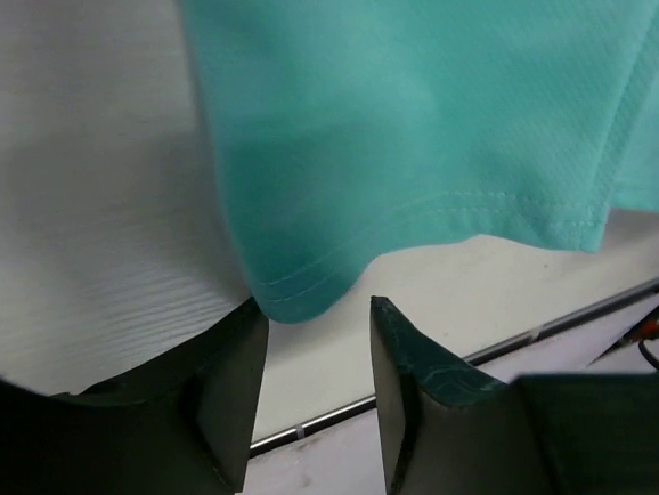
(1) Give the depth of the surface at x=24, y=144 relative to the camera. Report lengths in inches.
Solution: 3.5 inches
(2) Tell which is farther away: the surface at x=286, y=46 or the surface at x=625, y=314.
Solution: the surface at x=625, y=314
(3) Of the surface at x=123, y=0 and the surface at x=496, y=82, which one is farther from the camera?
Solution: the surface at x=496, y=82
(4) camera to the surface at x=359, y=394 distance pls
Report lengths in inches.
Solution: 9.4 inches
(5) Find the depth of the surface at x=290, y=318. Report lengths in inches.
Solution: 6.2 inches
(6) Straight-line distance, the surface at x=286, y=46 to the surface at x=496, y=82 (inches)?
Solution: 2.4 inches
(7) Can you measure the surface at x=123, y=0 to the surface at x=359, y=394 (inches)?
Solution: 8.1 inches
